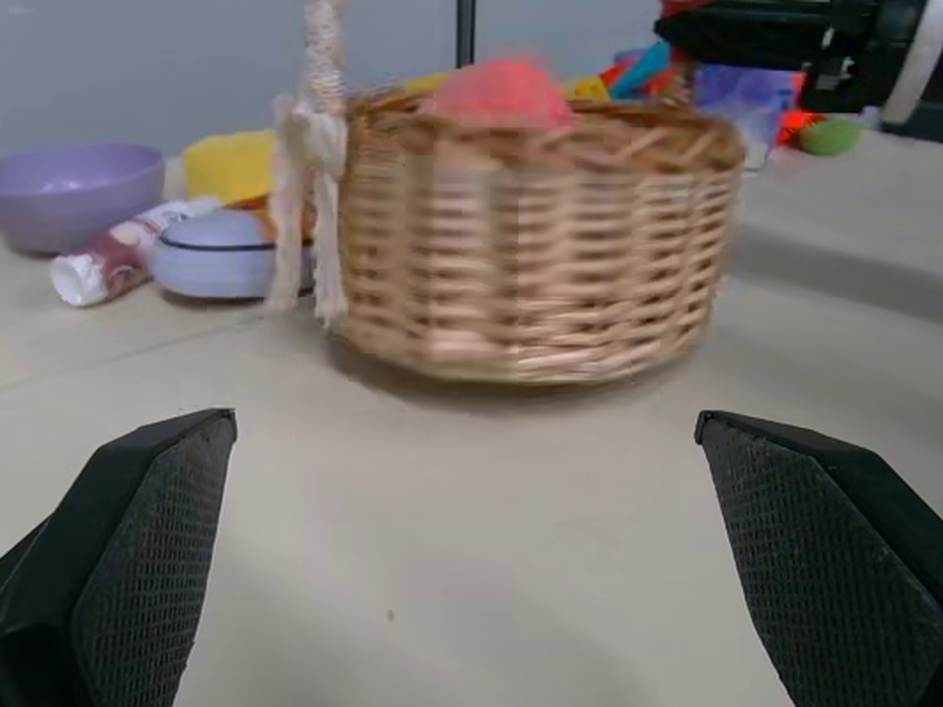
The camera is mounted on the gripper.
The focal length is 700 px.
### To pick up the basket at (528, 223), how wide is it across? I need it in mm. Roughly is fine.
91 mm

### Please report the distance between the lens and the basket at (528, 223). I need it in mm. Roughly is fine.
234 mm

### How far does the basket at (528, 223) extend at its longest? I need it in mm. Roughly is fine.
150 mm

